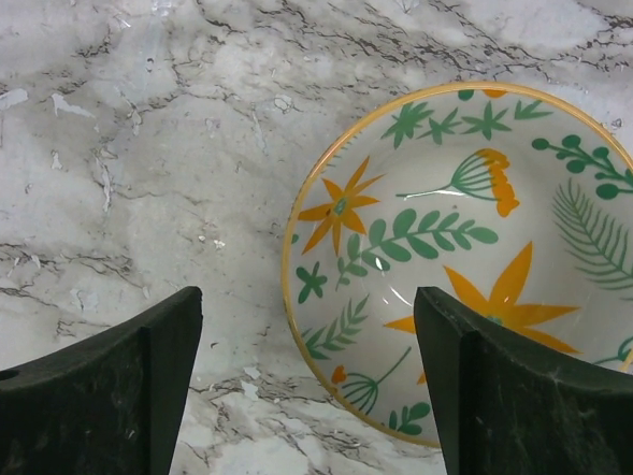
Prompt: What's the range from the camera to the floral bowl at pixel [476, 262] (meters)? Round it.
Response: 0.18 m

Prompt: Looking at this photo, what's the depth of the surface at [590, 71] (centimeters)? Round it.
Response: 19 cm

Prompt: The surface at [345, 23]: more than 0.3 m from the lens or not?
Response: no

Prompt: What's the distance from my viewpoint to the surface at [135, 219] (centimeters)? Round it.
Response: 20 cm

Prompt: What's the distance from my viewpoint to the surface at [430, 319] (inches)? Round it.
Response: 5 in

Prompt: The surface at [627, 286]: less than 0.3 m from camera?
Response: yes

